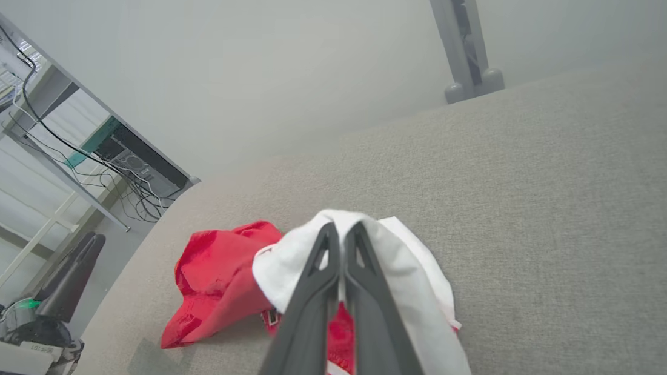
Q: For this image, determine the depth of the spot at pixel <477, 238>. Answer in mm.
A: Approximately 242 mm
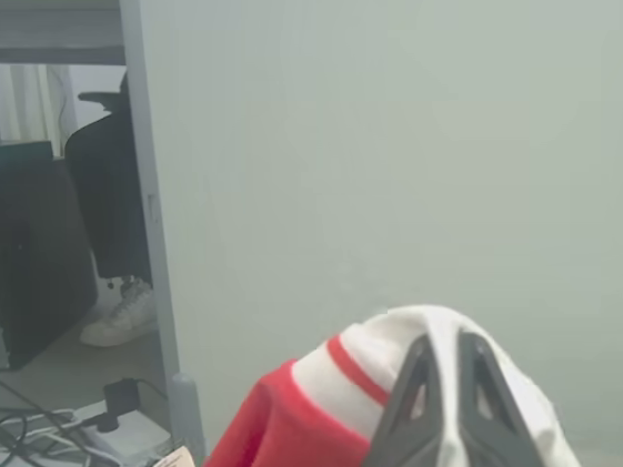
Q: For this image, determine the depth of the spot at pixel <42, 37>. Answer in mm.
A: Approximately 933 mm
